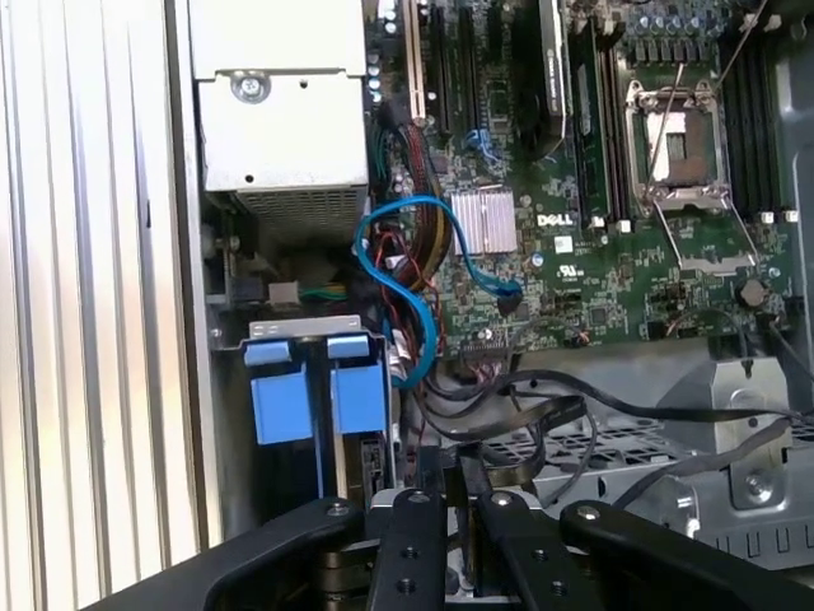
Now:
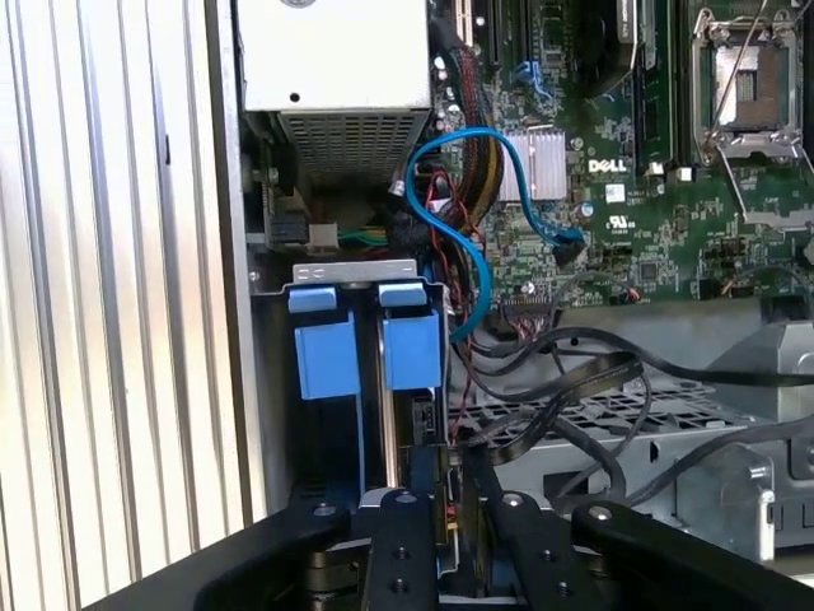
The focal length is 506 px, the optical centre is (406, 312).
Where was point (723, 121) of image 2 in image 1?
[657, 178]
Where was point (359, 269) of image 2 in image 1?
[310, 324]
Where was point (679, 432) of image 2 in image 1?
[625, 467]
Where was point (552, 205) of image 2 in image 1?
[505, 257]
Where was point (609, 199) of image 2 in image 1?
[558, 250]
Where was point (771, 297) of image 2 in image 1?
[717, 336]
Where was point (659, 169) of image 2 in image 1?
[600, 223]
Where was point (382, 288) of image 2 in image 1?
[330, 341]
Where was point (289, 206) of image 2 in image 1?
[253, 268]
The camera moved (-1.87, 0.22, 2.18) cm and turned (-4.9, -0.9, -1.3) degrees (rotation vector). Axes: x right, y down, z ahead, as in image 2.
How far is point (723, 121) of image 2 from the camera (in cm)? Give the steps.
Same point in image 1: (657, 178)
Lens distortion: small
With the camera's turn undone = (657, 178) rotated by (4.9, 0.9, 1.3) degrees = (677, 135)
Disparity in x = 677 − 723 = -46 px
Pixels from centre = 677 − 406 = 271 px
Depth = (focal length × move right − pixels from centre × move ahead) ÷ disparity = (506 × (-1.87) − 271 × 2.18) ÷ (-46) = (-946.22 − 590.78) ÷ (-46) = -1537 ÷ (-46) = 33.4 cm
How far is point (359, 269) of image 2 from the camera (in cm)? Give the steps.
Same point in image 1: (310, 324)
Lens distortion: small
With the camera's turn undone = (310, 324) rotated by (4.9, 0.9, 1.3) degrees = (318, 279)
Disparity in x = 318 − 359 = -41 px
Pixels from centre = 318 − 406 = -88 px
Depth = (focal length × move right − pixels from centre × move ahead) ÷ disparity = (506 × (-1.87) − (-88) × 2.18) ÷ (-41) = (-946.22 − (-191.84)) ÷ (-41) = -754.38 ÷ (-41) = 18.4 cm
